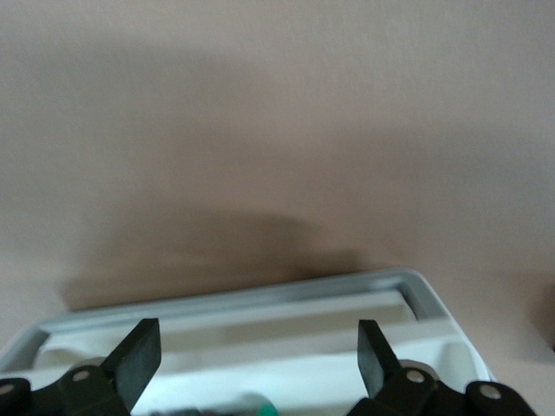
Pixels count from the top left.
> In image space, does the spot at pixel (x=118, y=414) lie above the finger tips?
No.
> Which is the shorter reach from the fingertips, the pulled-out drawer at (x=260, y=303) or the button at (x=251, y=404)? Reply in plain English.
Should be the pulled-out drawer.
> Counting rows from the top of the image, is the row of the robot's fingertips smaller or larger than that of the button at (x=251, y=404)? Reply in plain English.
The row number is smaller for the robot's fingertips.
